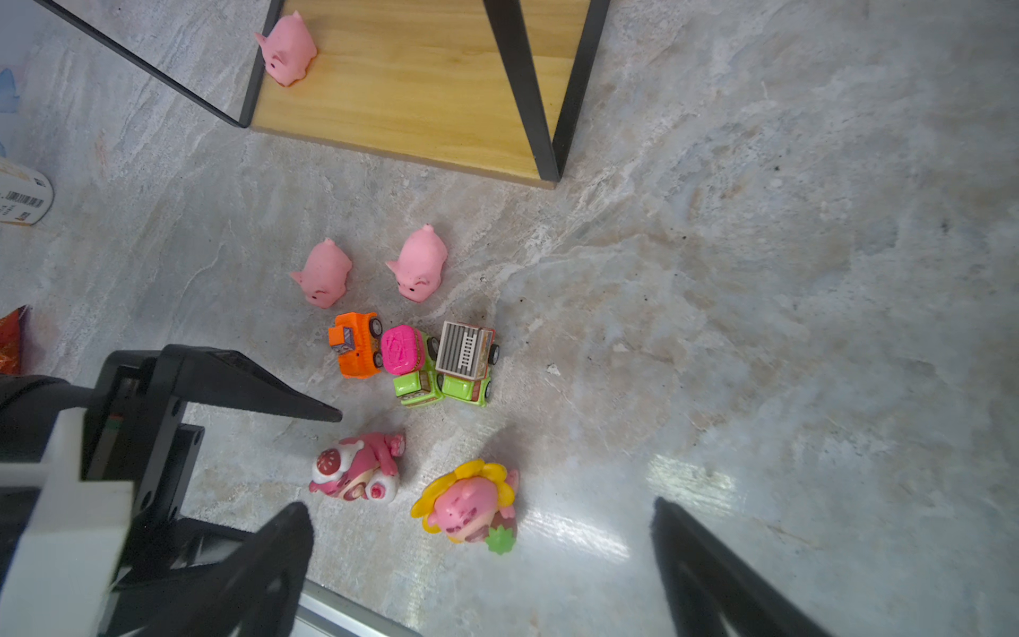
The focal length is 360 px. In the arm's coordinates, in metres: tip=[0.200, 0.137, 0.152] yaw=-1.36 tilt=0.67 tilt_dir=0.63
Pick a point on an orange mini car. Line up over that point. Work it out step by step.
Orange mini car: at (355, 335)
Going straight down, the gripper lands at: (547, 431)
Offset right in the image: about -0.129 m
Offset up in the image: about 0.061 m
Image right, in the arm's axes = (cos(yaw), sin(yaw)) = (cos(-1.36), sin(-1.36)) = (0.209, -0.978)
Image up, in the arm's axes = (-sin(yaw), cos(yaw)) = (0.978, 0.209)
Move = offset right * image right + offset up * image up = -0.129 * (0.209, -0.978) + 0.061 * (0.978, 0.209) = (0.033, 0.139) m
Goal = tip + move = (0.200, 0.137) + (0.033, 0.139) = (0.233, 0.276) m
Distance to move = sqrt(0.033^2 + 0.139^2) = 0.143 m
Already lined up (within 0.02 m)? 0.143 >= 0.02, so no
